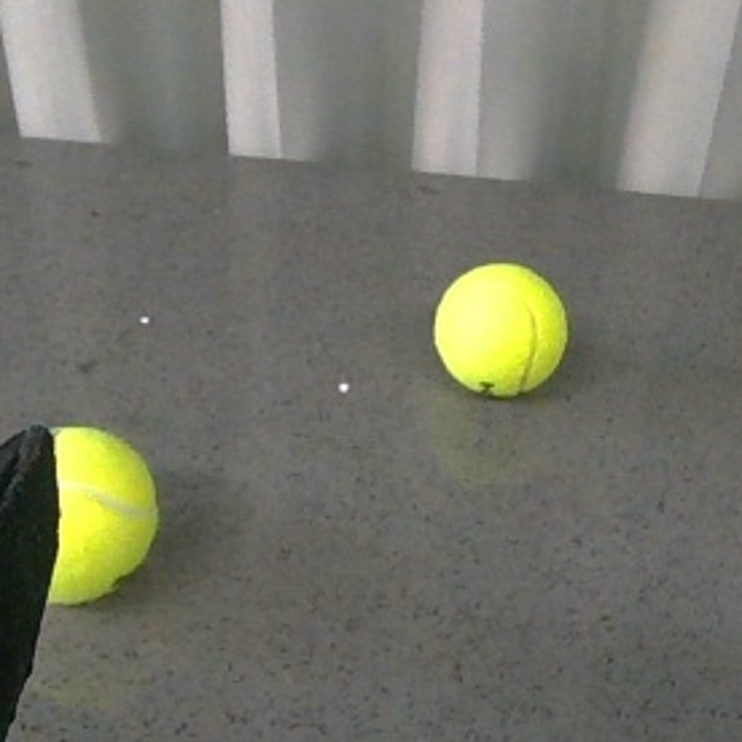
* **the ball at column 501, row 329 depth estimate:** 525 mm
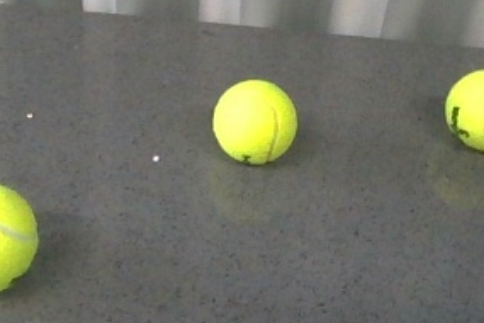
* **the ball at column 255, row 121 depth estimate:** 526 mm
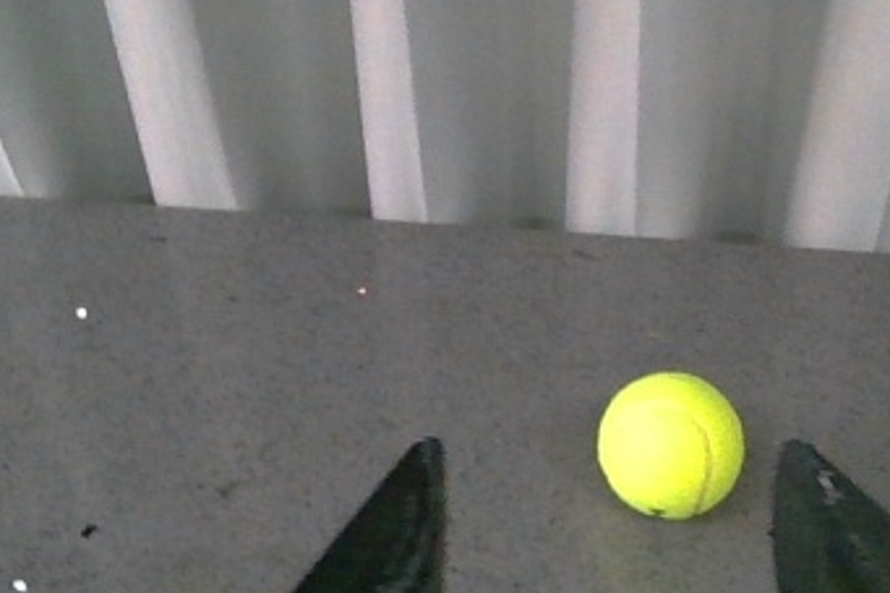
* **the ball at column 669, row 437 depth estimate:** 464 mm
